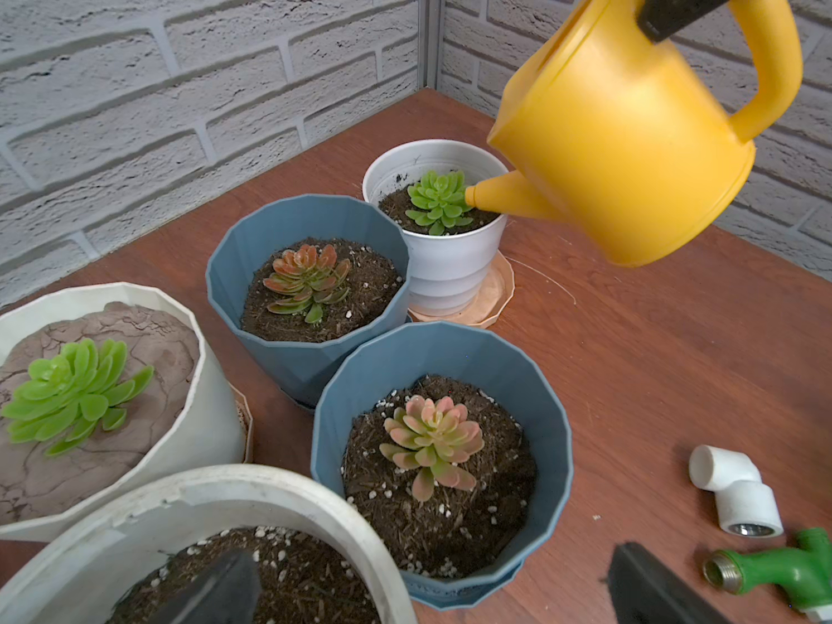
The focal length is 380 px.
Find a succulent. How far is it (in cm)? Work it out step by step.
Position in the image: (431, 430)
Opposite edges: (406, 469), (472, 421)
Size in pixels = sqrt((472 - 406)^2 + (469 - 421)^2) = 82 px
True size: about 4.8 cm
Depth = focal length * true size / size in pixels = 380 * 4.8 / 82 = 22.2 cm
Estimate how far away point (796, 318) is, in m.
0.435
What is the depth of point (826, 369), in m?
0.399
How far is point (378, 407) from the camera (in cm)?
26.2
